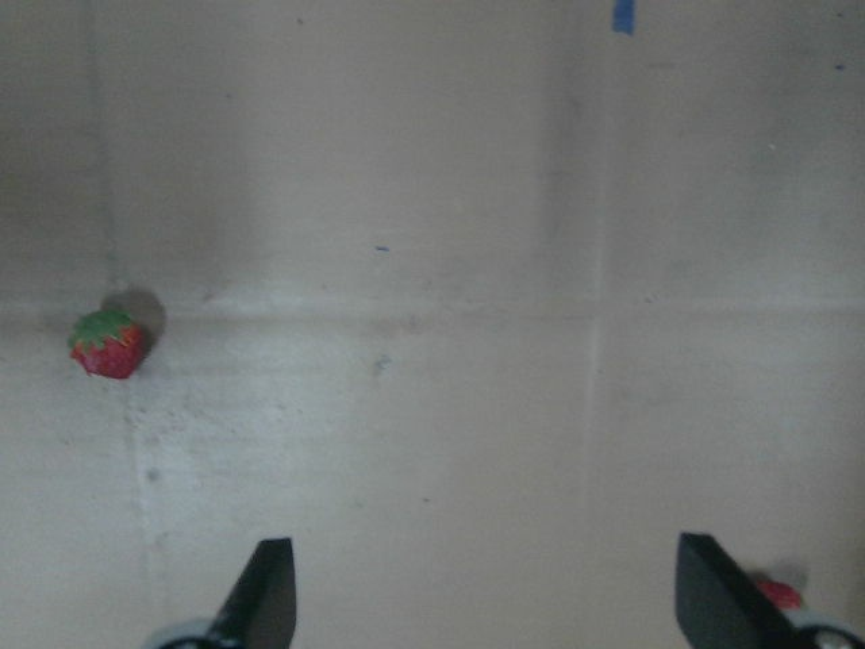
(1) Please state the horizontal and vertical adjustment that aligns the gripper's axis with the strawberry at x=106, y=341.
Solution: left by 6.8 inches, then up by 1.4 inches
(2) Still short of the strawberry at x=106, y=341 after the jaws advance 11 inches straight ahead? Yes or no?
Solution: no
